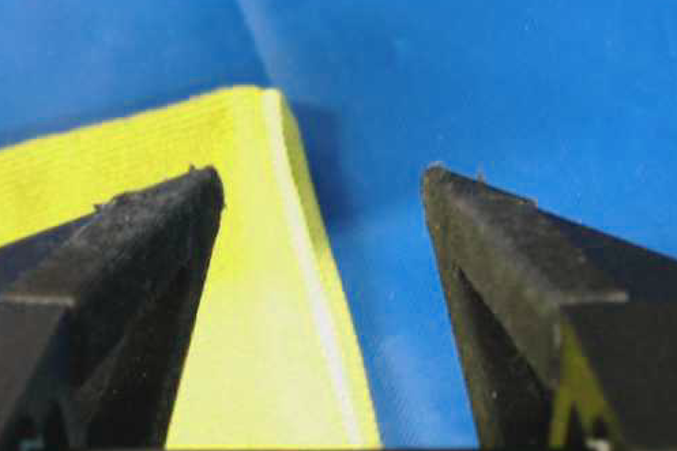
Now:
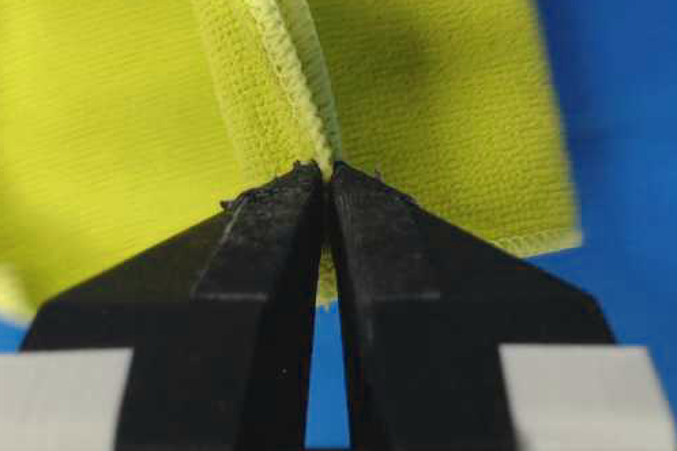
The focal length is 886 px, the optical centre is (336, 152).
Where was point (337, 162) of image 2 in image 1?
moved
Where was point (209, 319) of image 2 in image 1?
on the gripper
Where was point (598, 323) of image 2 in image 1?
on the gripper
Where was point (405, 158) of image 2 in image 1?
out of view
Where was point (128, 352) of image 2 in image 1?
on the gripper
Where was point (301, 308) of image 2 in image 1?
on the gripper
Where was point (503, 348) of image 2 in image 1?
on the gripper
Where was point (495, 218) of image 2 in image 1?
out of view
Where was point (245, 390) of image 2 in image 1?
on the gripper
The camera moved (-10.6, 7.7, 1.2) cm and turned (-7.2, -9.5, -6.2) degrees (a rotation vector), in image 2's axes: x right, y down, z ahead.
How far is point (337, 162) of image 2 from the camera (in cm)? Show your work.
Match in image 1: it moved, so can't triangulate
Depth by eye ≈ 15.3 cm
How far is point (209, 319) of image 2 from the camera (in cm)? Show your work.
Match in image 1: it moves with the camera, so can't triangulate
Depth by eye ≈ 8.2 cm
